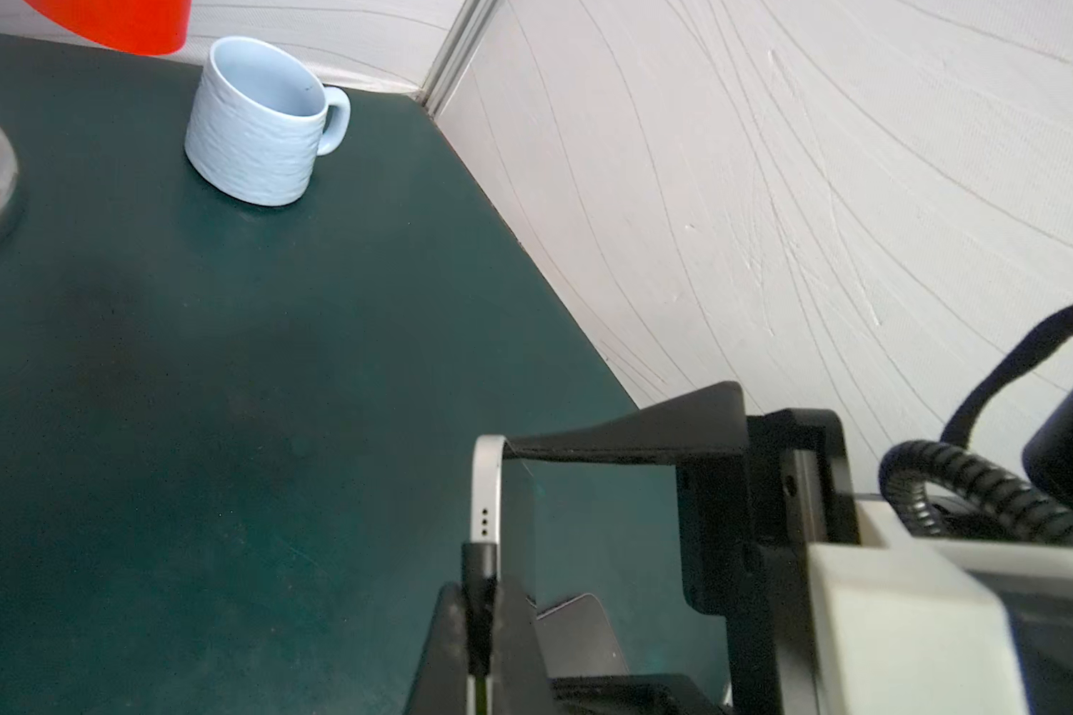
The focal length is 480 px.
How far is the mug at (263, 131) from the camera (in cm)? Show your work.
Actual span: about 12.5 cm
Edge pixels: (241, 199), (290, 54)
Span in pixels = sqrt((290 - 241)^2 + (199 - 54)^2) = 153 px
Depth = focal length * actual span / span in pixels = 480 * 12.5 / 153 = 39.2 cm
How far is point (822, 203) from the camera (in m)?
0.470
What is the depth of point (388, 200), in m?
0.524
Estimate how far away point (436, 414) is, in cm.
40.3
